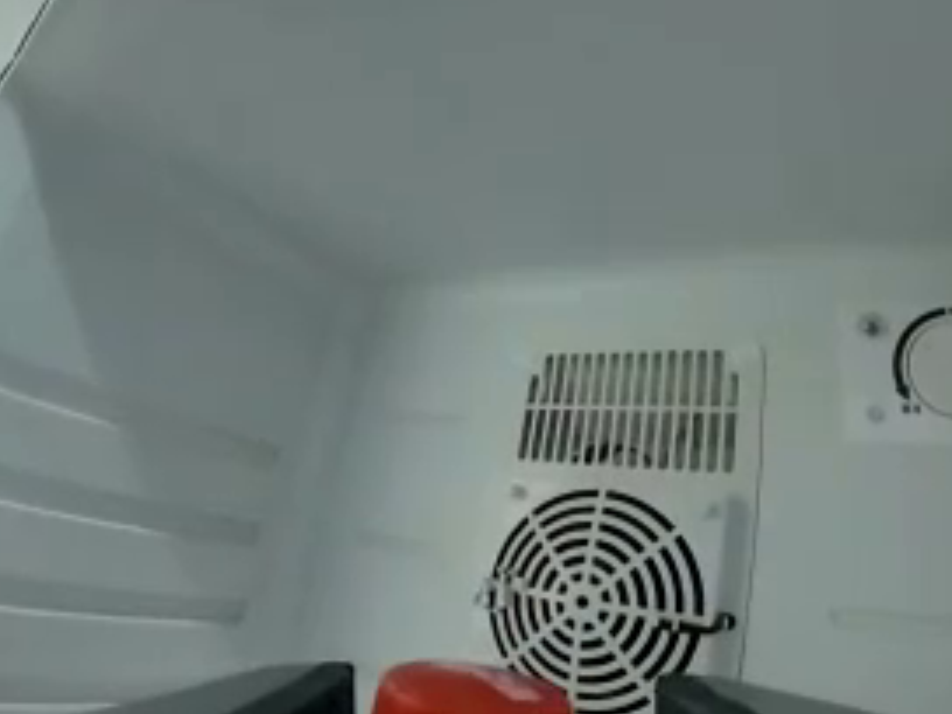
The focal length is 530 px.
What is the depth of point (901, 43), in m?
0.097
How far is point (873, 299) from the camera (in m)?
0.168
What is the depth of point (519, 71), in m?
0.137
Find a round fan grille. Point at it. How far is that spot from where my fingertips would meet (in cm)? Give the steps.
Where the fingertips would meet: pixel (472, 662), depth ~ 10.7 cm
Round fan grille: pixel (593, 593), depth ~ 18.0 cm
Ahead = object depth - fingertip depth = 18.0 - 10.7 = 7.3 cm
Right of the fingertips ~ 3.8 cm
Down from the fingertips ~ 1.0 cm
Total distance = sqrt(ahead**2 + right**2 + down**2) = sqrt(7.3**2 + 3.8**2 + 1.0**2) = 8.3 cm
